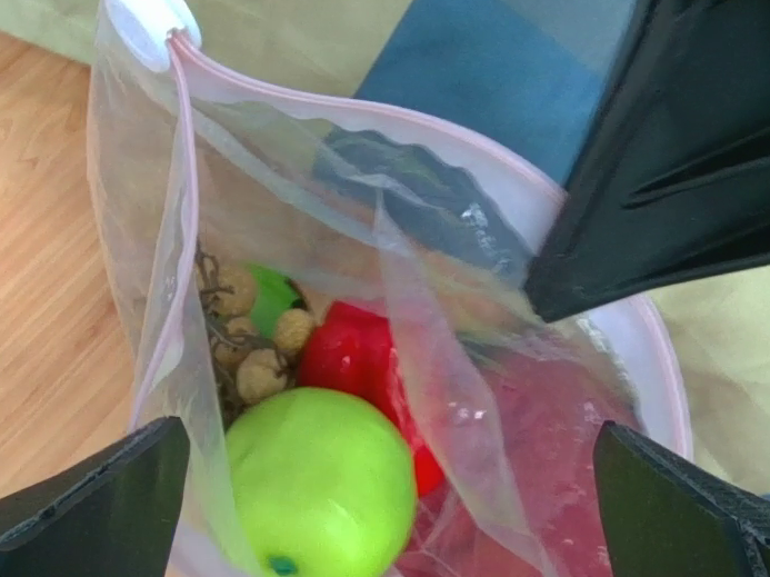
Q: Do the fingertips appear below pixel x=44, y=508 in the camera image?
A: No.
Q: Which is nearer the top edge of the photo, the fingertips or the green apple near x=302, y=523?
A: The fingertips.
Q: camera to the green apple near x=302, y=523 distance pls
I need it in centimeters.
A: About 23.9 centimeters.
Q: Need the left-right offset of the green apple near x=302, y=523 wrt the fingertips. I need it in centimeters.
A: Left: 3.0 centimeters.
